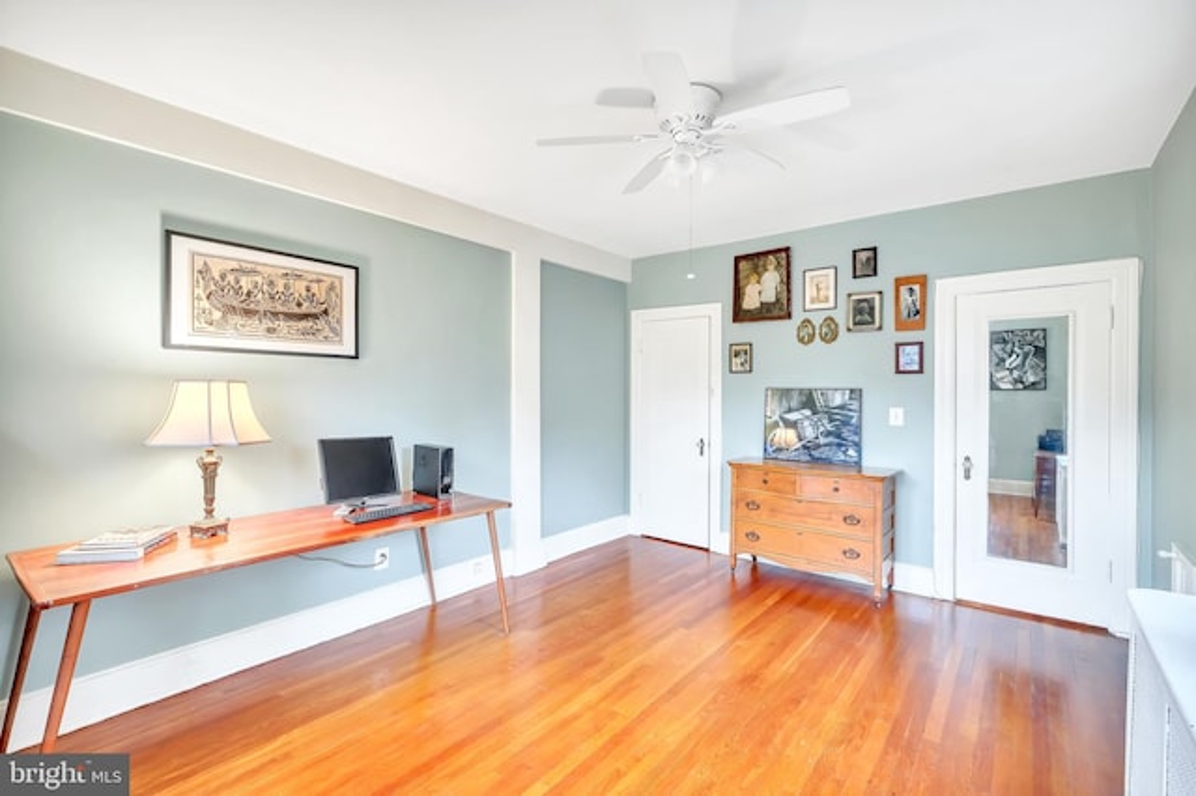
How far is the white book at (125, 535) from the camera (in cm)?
201.4
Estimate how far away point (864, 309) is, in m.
3.730
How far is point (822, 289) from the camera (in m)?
3.912
